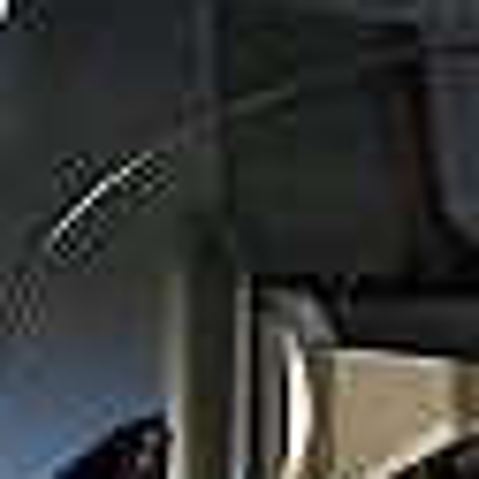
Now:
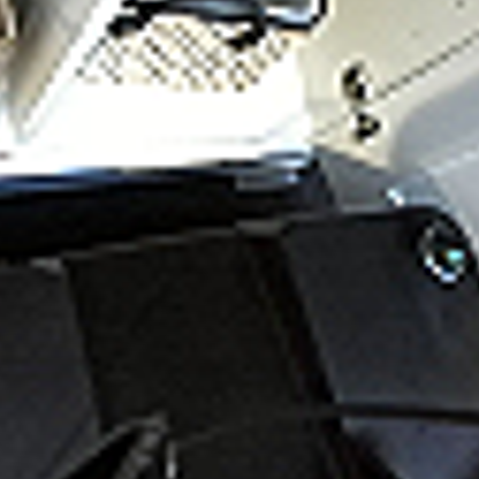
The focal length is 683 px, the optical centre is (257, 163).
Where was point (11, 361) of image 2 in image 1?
[150, 34]
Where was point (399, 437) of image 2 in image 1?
out of view
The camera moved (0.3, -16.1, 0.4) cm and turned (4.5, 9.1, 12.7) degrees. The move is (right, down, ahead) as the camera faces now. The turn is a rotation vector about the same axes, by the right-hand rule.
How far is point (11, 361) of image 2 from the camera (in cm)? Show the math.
Match in image 1: (150, 34)
Lens distortion: small
With the camera's turn undone = (150, 34) rotated by (-4.5, -9.1, -12.7) degrees = (17, 124)
Disparity in y = 124 − 361 = -237 px
Pixels from centre = 124 − 163 = -39 px
Depth = (focal length × move down − pixels from centre × move ahead) ÷ disparity = (683 × (-16.1) − (-39) × 0.4) ÷ (-237) = (-10996.3 − (-15.6)) ÷ (-237) = -10980.7 ÷ (-237) = 46.3 cm
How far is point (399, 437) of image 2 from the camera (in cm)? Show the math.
Match in image 1: out of view, so can't triangulate
Depth ≈ 57.4 cm
